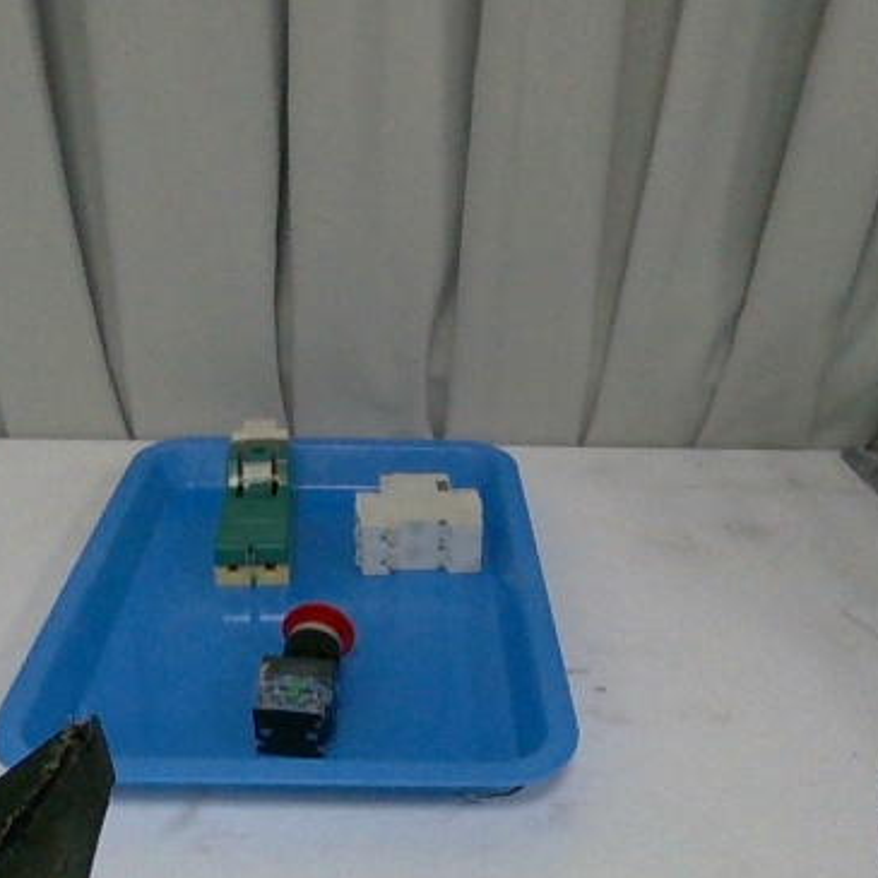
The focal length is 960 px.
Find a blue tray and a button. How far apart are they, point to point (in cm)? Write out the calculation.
Blue tray: pixel (467, 710), depth ≈ 49.7 cm
Button: pixel (301, 684), depth ≈ 46.2 cm
Difference across the image ≈ 8.5 cm
Depth difference = 49.7 - 46.2 = 3.5 cm
Total distance = √(difference across the image² + depth difference²) = √(8.5² + 3.5²) = 9.2 cm
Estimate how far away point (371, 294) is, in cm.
67.4
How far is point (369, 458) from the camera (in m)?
0.69
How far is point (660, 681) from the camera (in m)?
0.52
